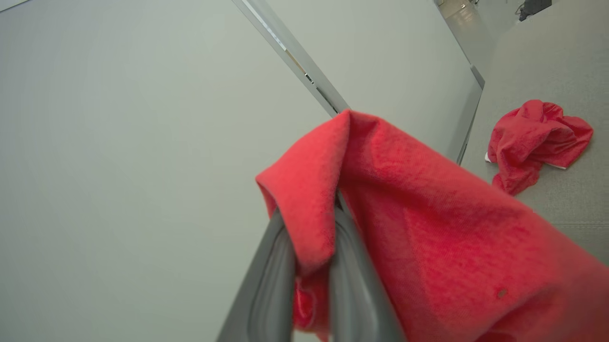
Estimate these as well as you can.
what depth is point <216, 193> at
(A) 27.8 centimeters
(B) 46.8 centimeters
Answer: B
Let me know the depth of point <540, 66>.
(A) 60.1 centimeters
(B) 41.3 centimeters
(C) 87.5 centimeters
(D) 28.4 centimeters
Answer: A
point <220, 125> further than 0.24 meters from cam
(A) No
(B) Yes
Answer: B
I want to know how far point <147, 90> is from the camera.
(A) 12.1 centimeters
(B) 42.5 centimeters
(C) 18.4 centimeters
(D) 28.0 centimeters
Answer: B
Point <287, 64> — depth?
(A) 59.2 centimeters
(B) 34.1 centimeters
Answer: A
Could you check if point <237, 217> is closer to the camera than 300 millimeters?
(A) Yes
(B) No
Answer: B
